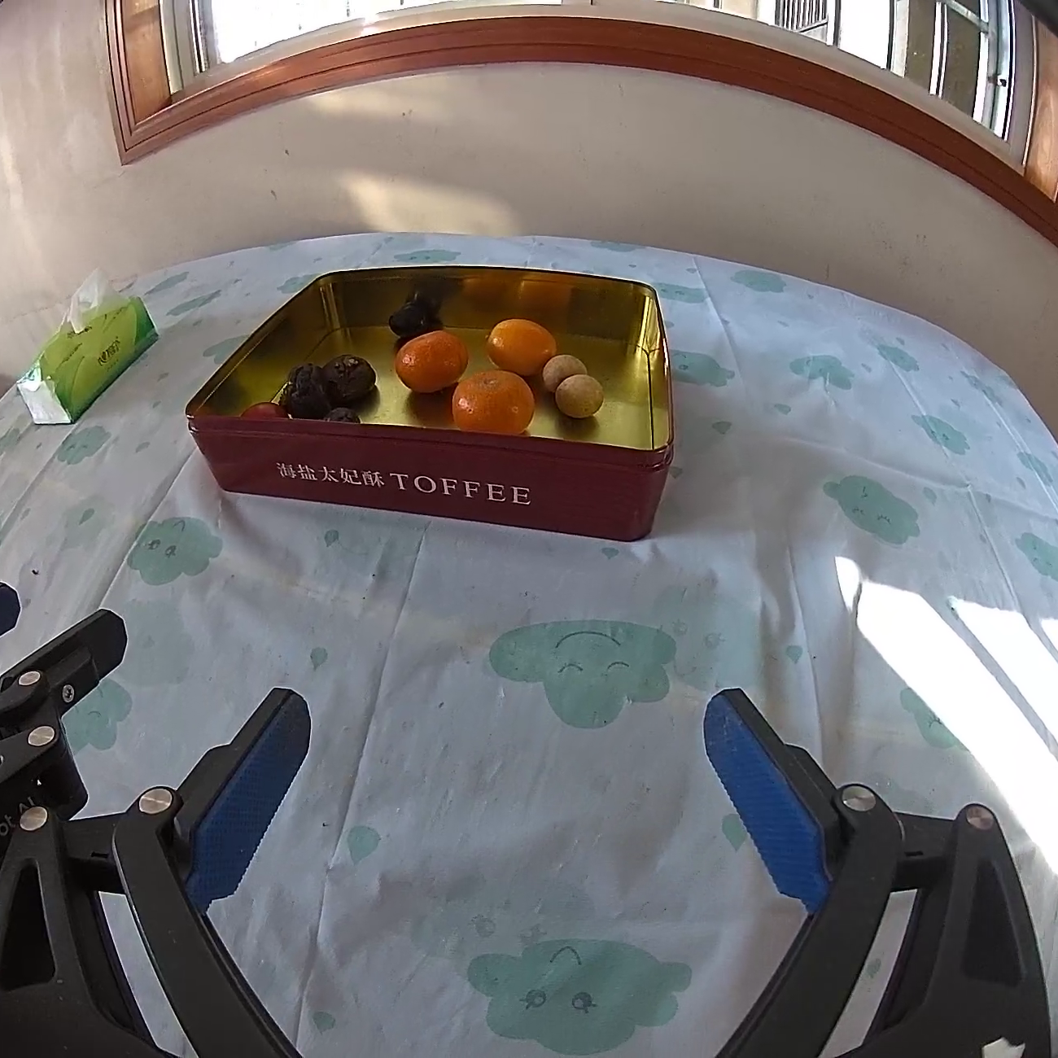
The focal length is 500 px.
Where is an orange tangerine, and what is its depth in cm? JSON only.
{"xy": [491, 402], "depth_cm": 23.7}
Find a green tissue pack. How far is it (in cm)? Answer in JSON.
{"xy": [106, 328], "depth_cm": 31.2}
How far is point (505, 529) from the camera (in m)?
0.22
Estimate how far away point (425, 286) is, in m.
0.33
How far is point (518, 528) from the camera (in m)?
0.22
